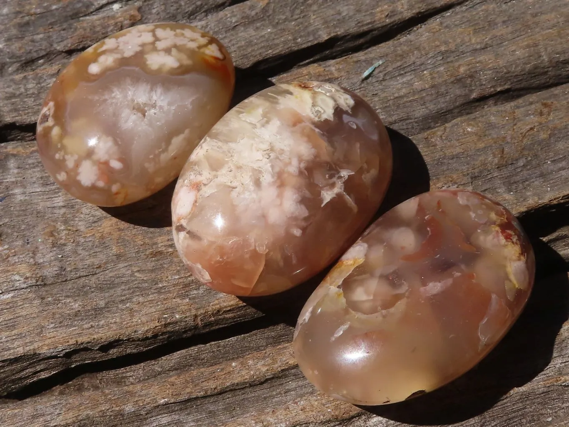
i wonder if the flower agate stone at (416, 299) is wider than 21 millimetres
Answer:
yes
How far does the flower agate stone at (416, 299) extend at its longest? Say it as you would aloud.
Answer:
fifty-eight millimetres
